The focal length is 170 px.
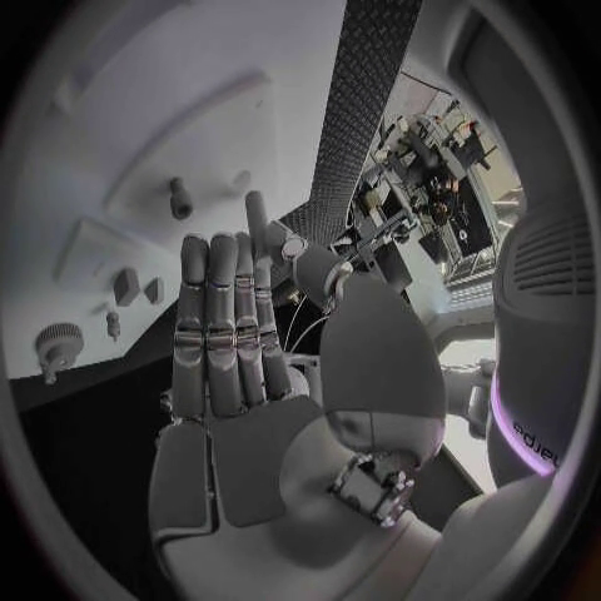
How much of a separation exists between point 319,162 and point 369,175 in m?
1.159

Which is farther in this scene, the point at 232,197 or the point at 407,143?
the point at 407,143

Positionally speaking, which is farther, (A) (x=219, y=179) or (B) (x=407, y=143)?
(B) (x=407, y=143)

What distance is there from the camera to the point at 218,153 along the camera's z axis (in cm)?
8.7

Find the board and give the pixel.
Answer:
(150, 113)

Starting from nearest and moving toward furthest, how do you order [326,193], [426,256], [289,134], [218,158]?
[218,158]
[289,134]
[326,193]
[426,256]

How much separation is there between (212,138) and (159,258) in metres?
0.102

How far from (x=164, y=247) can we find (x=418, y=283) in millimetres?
3734

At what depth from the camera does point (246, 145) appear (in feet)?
0.316

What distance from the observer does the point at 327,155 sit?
0.166m

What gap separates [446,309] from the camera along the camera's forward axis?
8.714 feet

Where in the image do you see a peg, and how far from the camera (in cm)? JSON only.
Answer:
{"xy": [182, 195], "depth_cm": 7.8}

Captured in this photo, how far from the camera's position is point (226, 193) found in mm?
123

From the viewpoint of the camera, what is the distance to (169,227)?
0.107 metres

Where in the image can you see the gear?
(55, 344)

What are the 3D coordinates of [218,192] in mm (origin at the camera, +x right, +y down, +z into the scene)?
(-62, -69, 116)

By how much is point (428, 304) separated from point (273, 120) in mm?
3850

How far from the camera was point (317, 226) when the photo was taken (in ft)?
1.169

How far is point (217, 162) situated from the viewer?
3.63 inches

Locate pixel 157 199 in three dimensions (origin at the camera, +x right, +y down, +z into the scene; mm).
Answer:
(-91, -52, 80)
